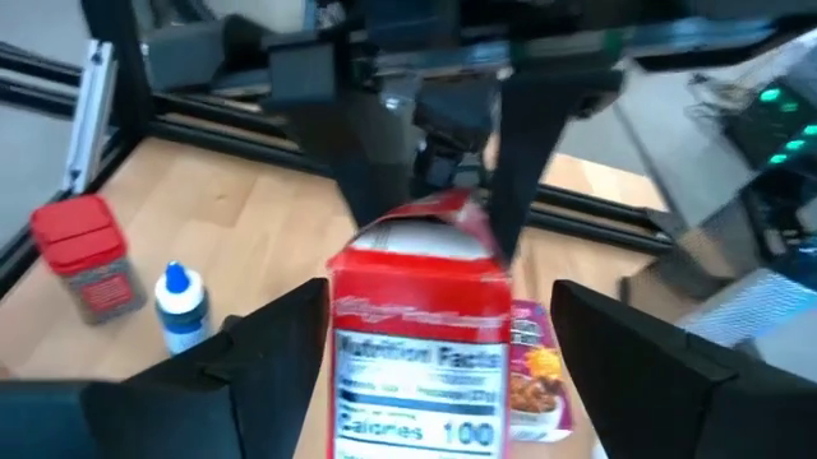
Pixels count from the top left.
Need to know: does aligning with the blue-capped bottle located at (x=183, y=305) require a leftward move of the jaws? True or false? True
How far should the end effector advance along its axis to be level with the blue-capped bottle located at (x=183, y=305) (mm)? 145 mm more.
